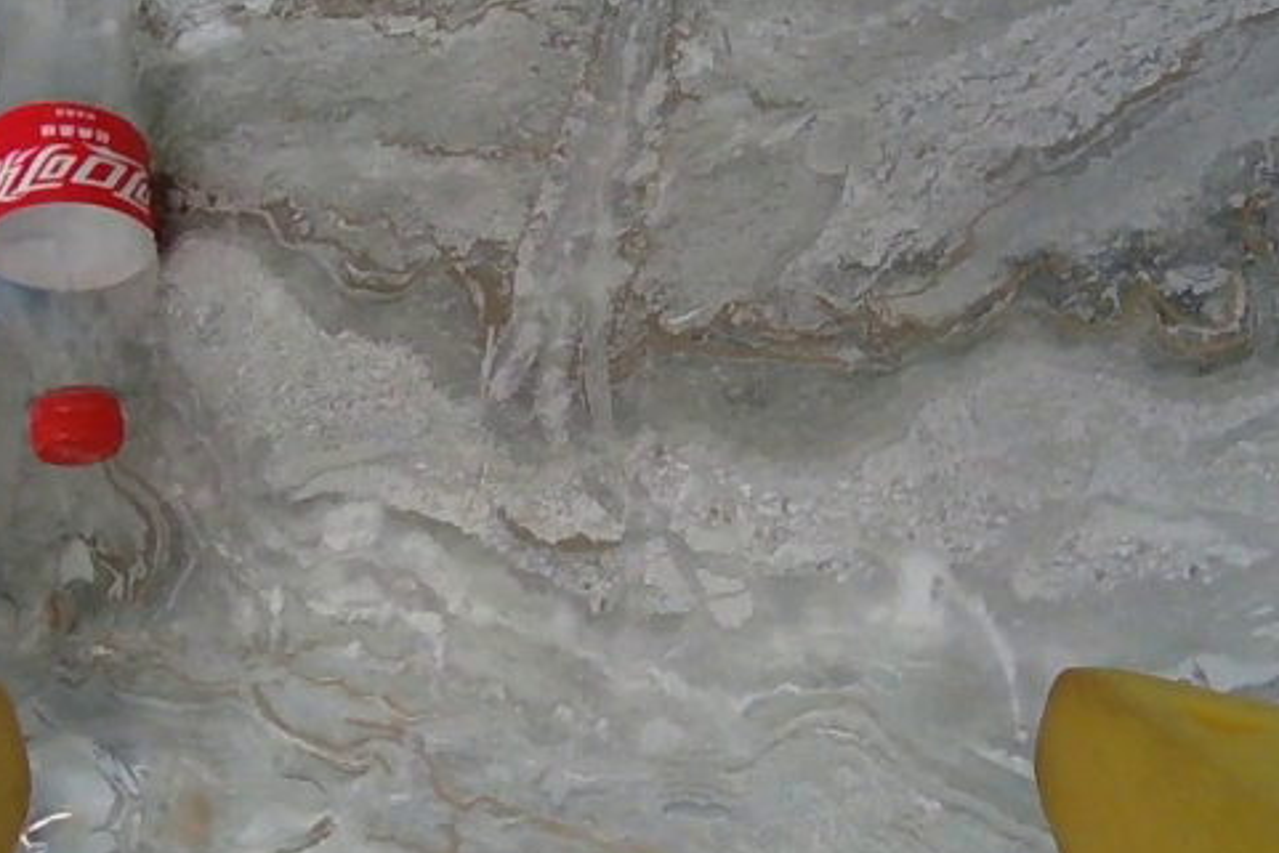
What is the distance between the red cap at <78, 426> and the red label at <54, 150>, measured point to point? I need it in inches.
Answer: About 4.0 inches, straight-line.
